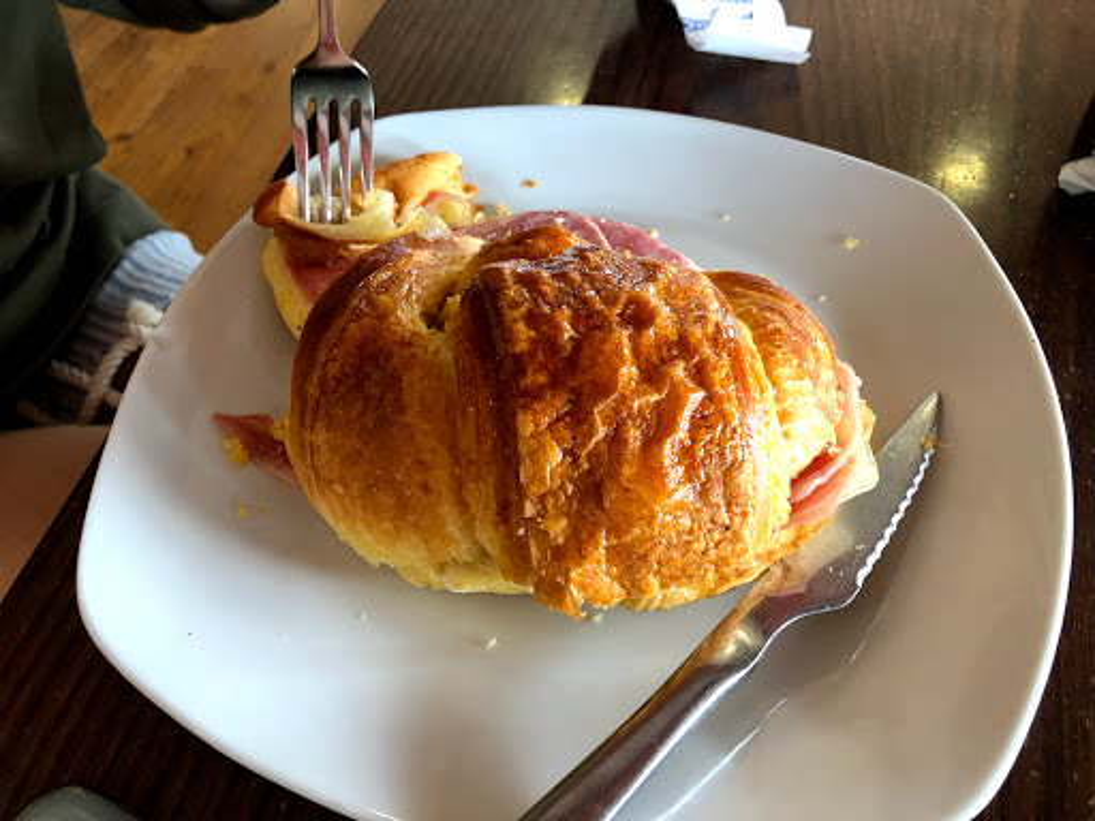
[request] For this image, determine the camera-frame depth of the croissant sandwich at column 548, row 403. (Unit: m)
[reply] 0.311 metres, roughly.
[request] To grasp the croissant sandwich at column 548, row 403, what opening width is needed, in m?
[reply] roughly 0.088 metres
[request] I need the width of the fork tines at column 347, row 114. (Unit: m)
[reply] My estimate is 0.023 metres.
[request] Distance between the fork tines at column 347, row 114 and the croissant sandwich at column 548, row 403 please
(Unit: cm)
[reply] 15.0 centimetres
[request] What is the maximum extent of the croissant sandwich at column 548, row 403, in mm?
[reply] I make the croissant sandwich at column 548, row 403 about 141 millimetres.
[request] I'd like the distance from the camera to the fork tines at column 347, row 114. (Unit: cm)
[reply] I'd estimate 41.9 centimetres.
